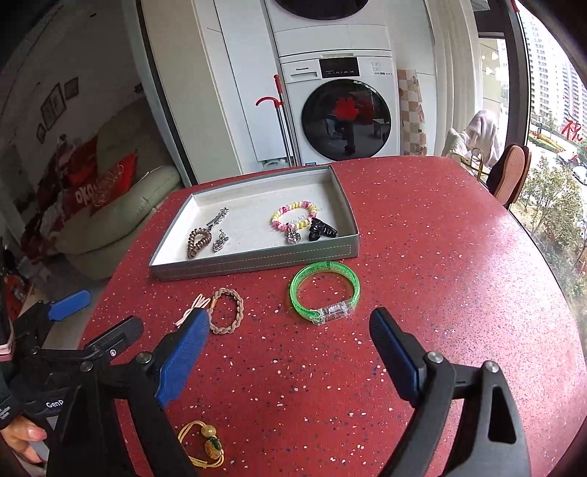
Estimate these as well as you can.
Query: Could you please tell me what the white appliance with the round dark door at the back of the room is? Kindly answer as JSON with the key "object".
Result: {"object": "washing machine"}
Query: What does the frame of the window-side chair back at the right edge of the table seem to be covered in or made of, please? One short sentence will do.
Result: It seems to be made of brown leather or a similar material.
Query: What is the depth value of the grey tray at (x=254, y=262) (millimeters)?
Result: 269
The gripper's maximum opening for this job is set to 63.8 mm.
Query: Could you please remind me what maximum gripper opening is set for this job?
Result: The maximum gripper opening is set to 63.8 mm.
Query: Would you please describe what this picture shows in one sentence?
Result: A black robotic gripper reaches over a speckled red table holding bracelets and a shallow tray of jewellery, in a home with a laundry area and a sofa in the background.
